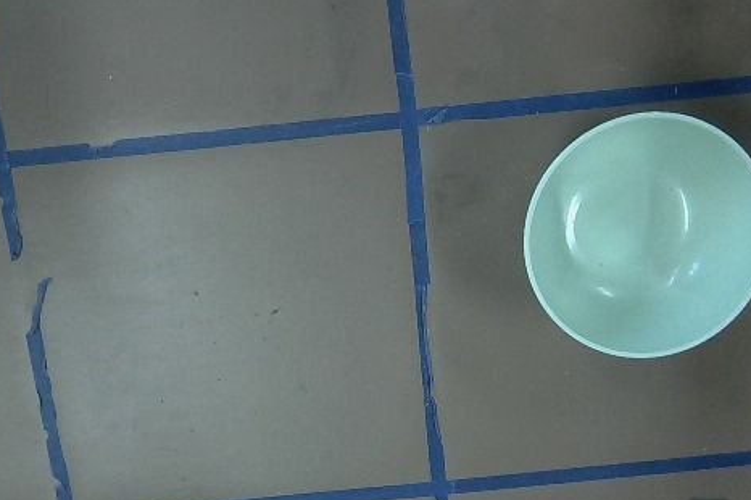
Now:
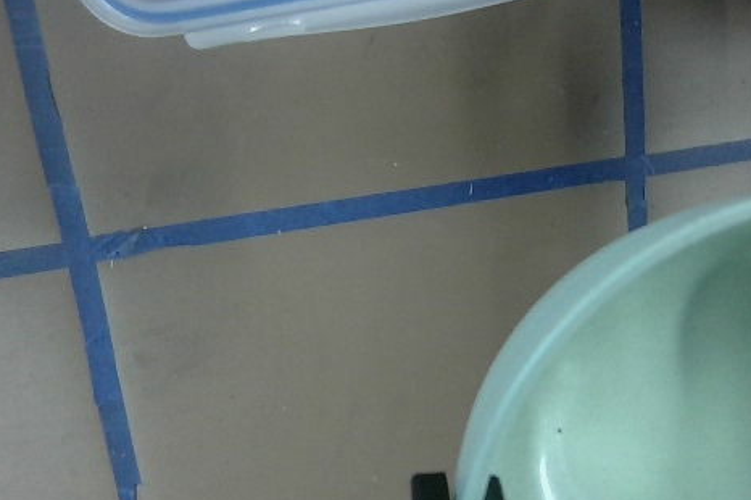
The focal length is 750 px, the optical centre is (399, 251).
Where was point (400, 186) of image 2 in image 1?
[624, 85]
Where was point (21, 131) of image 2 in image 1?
[383, 38]
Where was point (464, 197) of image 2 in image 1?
[671, 96]
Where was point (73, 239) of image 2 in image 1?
[406, 110]
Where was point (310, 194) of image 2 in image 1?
[560, 88]
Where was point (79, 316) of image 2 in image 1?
[404, 162]
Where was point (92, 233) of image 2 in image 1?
[418, 106]
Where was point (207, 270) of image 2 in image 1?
[487, 137]
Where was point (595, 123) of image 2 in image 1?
out of view
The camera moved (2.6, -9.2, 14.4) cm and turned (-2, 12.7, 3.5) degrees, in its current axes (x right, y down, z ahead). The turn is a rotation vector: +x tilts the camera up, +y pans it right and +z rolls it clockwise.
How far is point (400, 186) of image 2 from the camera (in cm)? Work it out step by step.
Match in image 1: (624, 85)
Lens distortion: small
Corrected for the turn = (624, 85) rotated by (2, -12.7, -3.5) degrees = (442, 56)
Parallax in y = 56 - 186 = -130 px
Pixels from centre = 56 - 251 = -195 px
Depth = (focal length * move down - pixels from centre * move ahead) / parallax = (750 * (-9.2) - (-195) * 14.4) / (-130) = (-6900 - (-2808)) / (-130) = -4092 / (-130) = 31.5 cm
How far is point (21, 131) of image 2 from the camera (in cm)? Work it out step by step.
Match in image 1: (383, 38)
Lens distortion: small
Corrected for the turn = (383, 38) rotated by (2, -12.7, -3.5) degrees = (197, 9)
Parallax in x = 197 - 21 = 176 px
Pixels from centre = 197 - 399 = -202 px
Depth = (focal length * move right - pixels from centre * move ahead) / parallax = (750 * 2.6 - (-202) * 14.4) / 176 = (1950 - (-2908.8)) / 176 = 4858.8 / 176 = 27.6 cm
